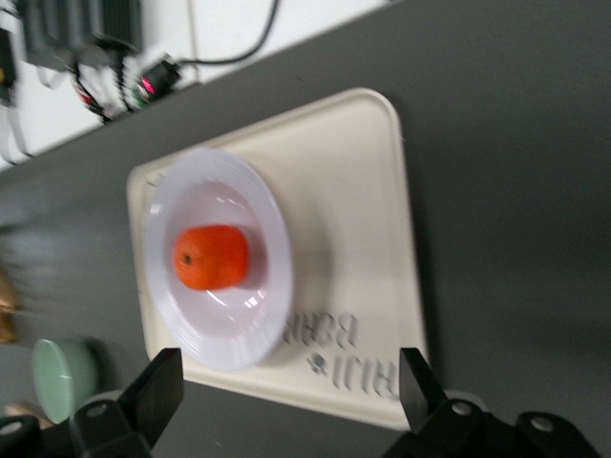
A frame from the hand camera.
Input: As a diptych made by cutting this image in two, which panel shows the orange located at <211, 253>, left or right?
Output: left
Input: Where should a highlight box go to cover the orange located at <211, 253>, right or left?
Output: left
